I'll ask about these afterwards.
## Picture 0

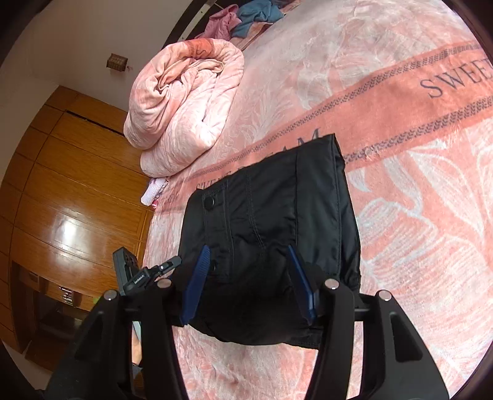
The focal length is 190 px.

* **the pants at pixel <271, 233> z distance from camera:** 164 mm
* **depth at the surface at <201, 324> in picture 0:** 203 mm
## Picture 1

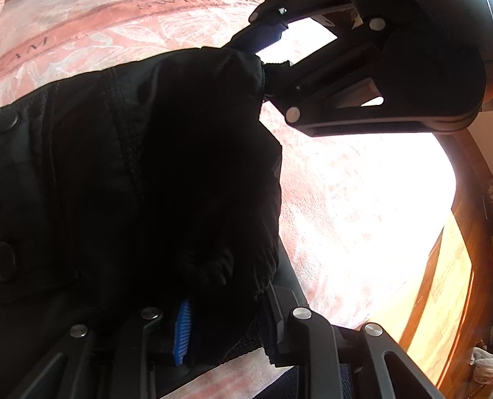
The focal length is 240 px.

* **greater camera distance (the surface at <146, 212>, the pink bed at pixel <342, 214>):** the pink bed at pixel <342, 214>
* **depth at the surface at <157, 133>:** 109 mm
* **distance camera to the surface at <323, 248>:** 188 mm
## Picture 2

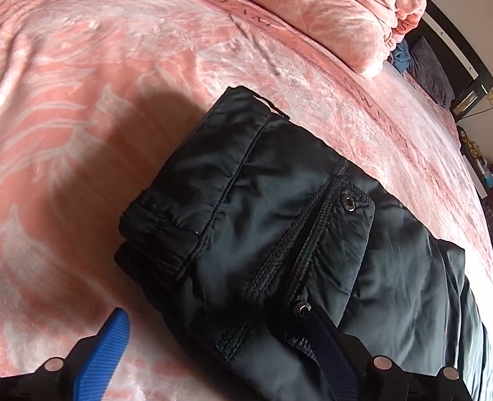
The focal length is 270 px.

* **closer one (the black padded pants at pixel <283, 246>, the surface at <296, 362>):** the surface at <296, 362>
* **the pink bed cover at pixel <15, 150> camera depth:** 124 mm
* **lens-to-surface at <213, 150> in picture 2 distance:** 142 mm
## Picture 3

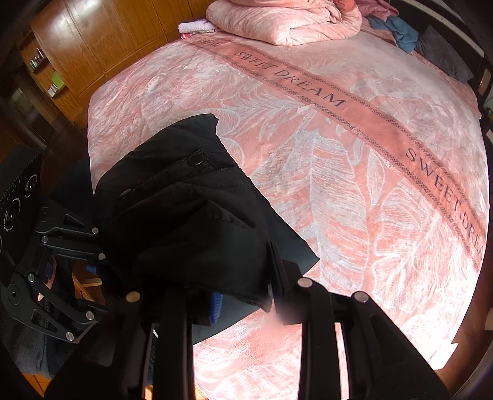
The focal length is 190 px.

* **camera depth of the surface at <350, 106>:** 336 mm
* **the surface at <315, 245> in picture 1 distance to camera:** 188 mm
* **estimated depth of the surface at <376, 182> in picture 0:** 162 mm
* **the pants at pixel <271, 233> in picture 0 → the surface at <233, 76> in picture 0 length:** 696 mm
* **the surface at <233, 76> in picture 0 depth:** 620 mm
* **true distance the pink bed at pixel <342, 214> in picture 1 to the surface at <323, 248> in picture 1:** 41 mm
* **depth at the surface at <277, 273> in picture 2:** 130 mm
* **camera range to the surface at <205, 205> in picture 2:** 120 mm
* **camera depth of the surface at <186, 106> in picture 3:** 403 mm
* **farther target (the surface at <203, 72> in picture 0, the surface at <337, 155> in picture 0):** the surface at <203, 72> in picture 0
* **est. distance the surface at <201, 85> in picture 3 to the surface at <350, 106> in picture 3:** 385 mm
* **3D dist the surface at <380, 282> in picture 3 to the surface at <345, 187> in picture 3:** 154 mm
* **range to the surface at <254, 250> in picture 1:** 96 mm
